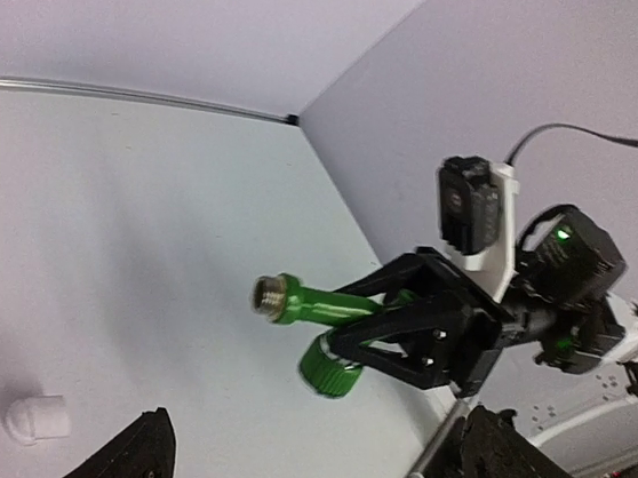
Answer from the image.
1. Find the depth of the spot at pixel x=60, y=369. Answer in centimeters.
Roughly 28.8 cm.
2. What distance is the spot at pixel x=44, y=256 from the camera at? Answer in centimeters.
Roughly 33.0 cm.
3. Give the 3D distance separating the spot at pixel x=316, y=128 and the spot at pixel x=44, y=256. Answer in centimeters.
Roughly 70.0 cm.
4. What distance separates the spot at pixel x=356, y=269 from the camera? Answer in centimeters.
Roughly 73.4 cm.
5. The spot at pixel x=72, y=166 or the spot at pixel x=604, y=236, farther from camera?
The spot at pixel x=72, y=166.
